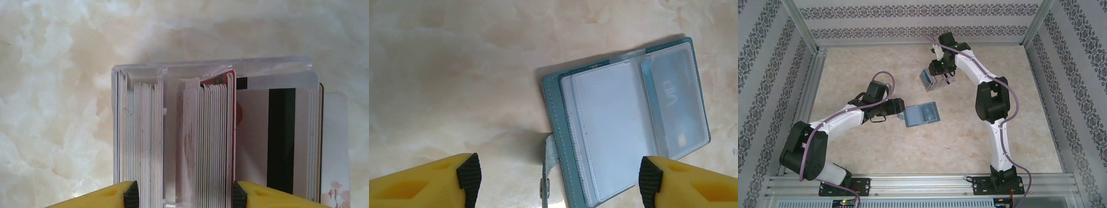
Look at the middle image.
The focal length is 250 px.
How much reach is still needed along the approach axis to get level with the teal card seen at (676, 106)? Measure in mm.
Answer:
around 109 mm
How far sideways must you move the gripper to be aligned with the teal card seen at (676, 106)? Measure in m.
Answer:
0.099 m to the right
